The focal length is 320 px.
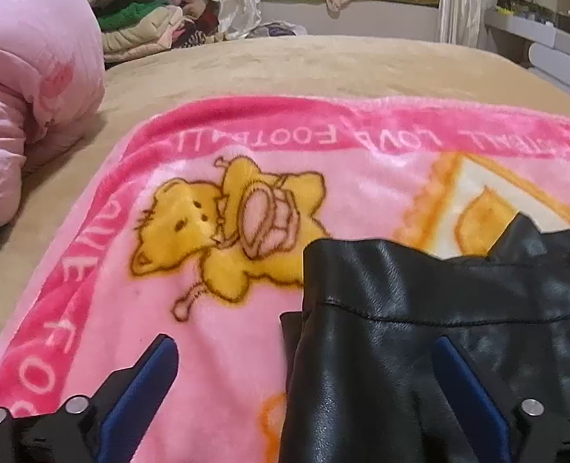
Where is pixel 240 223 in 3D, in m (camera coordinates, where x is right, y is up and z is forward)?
(-0.040, 0.007, 0.292)

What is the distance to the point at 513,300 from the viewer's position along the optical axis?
148 mm

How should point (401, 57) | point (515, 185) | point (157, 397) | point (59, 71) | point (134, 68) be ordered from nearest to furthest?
point (157, 397) → point (515, 185) → point (59, 71) → point (401, 57) → point (134, 68)

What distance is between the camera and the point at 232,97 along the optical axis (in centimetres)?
49.9

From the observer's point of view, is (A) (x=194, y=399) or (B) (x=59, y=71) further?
(B) (x=59, y=71)

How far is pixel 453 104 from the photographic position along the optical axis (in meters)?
0.489

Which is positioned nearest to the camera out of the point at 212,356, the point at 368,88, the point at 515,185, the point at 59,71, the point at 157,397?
the point at 157,397

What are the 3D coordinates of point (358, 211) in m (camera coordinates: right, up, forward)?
(0.067, 0.019, 0.295)

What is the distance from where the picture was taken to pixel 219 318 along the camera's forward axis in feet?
0.708

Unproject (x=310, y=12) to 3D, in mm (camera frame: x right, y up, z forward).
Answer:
(174, 1708, 2108)

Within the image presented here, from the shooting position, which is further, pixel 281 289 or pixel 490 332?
pixel 281 289

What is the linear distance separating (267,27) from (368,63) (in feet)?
5.160

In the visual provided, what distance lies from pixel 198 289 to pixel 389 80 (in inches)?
25.56

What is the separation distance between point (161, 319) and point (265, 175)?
0.190 metres

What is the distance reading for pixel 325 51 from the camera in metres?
0.956

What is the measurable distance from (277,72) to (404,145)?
19.54 inches

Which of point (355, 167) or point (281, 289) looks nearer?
point (281, 289)

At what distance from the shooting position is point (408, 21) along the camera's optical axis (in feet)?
6.670

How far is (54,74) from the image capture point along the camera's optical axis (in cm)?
38.2

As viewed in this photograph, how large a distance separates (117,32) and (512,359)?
6.260 feet

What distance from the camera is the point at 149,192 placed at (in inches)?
13.88

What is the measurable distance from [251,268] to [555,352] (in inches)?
8.76

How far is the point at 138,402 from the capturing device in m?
0.079
